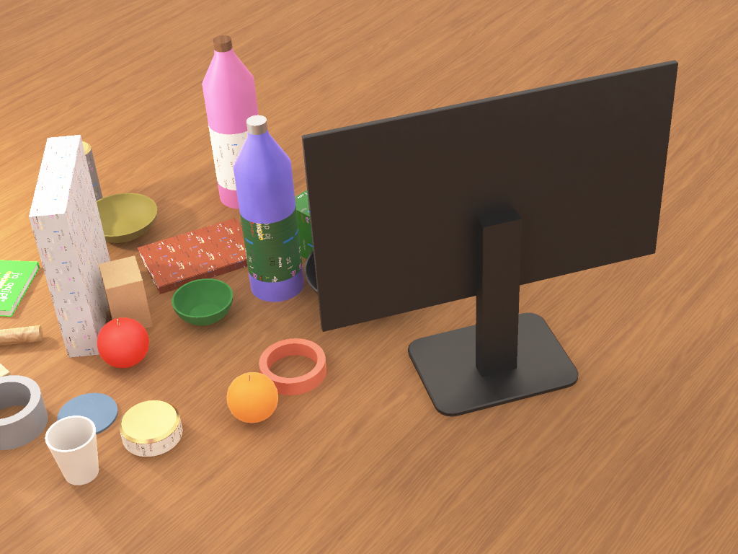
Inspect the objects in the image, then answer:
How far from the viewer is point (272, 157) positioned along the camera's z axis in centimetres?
176.9

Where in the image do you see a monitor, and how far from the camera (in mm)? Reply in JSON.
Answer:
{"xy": [488, 219], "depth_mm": 1582}

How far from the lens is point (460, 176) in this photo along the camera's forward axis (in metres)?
1.54

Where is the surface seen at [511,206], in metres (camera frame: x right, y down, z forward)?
(0.191, -0.094, 1.596)

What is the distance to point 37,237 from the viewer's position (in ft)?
5.54

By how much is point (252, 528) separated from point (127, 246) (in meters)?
0.69

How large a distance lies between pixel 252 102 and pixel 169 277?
0.33 m

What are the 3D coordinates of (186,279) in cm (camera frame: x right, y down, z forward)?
(-30.0, 0.4, 195.1)

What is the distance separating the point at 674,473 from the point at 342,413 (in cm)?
46.6

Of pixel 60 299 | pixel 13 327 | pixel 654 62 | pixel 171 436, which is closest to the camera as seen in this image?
pixel 171 436

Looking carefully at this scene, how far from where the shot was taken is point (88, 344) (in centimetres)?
181.9

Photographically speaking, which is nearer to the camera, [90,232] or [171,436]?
[171,436]

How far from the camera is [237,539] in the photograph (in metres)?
1.54

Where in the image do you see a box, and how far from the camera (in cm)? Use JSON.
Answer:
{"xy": [125, 291], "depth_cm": 182.3}

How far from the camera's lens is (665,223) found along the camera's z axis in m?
2.02

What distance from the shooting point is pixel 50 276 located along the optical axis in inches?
68.28

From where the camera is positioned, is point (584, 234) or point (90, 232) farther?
point (90, 232)

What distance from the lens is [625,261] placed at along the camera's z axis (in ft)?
6.39

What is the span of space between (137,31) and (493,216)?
1.40 m
